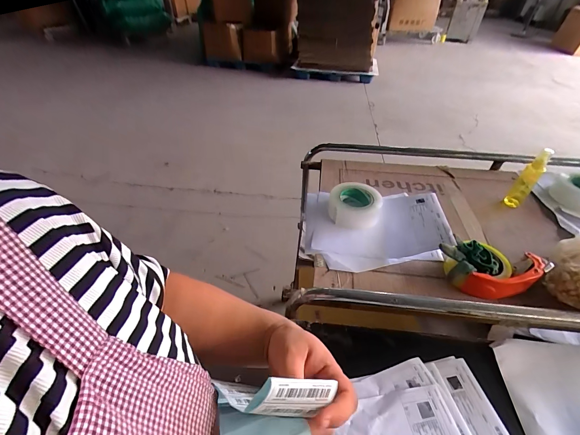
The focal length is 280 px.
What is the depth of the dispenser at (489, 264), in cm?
54.4
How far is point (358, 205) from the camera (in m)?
0.66
